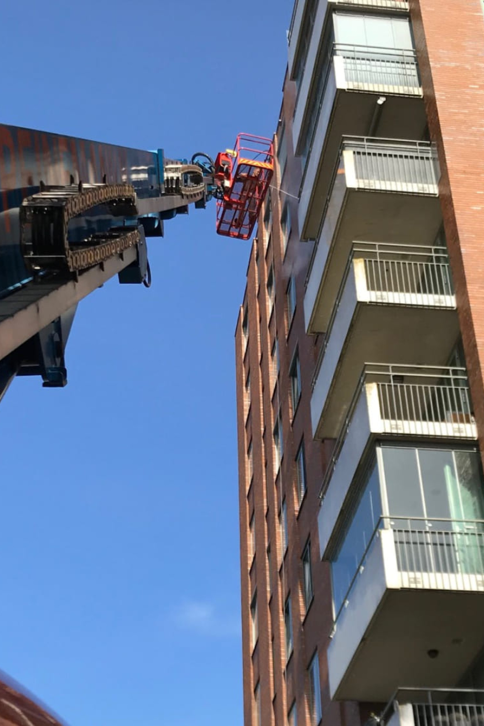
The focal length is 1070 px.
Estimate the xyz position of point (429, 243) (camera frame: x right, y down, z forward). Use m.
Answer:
(3.63, -2.32, 20.70)

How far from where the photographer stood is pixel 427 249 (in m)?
20.4

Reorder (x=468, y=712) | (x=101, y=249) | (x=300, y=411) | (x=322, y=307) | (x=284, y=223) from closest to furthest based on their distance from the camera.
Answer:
(x=468, y=712)
(x=101, y=249)
(x=322, y=307)
(x=300, y=411)
(x=284, y=223)

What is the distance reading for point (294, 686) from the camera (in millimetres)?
25031

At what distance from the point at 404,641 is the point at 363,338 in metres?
5.68

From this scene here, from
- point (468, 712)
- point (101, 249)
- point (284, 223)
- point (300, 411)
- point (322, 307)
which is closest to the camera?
point (468, 712)

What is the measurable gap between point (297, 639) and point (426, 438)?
10.3 meters

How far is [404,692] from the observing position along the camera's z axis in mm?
15133

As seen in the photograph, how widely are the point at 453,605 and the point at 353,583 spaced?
6.62 ft

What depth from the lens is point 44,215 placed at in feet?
52.2

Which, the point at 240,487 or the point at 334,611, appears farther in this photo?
the point at 240,487

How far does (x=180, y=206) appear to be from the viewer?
31000 millimetres

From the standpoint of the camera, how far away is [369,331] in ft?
63.3

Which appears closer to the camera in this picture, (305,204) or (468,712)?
(468,712)

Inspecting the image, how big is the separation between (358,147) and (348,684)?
33.2 feet

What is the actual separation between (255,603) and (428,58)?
743 inches

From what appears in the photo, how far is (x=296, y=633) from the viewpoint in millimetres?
25438

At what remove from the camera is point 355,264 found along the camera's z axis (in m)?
19.3

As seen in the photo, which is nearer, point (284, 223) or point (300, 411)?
point (300, 411)

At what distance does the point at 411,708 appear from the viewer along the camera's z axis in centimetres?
1474

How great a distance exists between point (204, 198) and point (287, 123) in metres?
3.74

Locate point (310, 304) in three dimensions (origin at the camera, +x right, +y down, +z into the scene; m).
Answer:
(1.49, -1.28, 23.30)

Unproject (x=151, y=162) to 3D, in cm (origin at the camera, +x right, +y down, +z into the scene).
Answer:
(-233, -515, 2747)
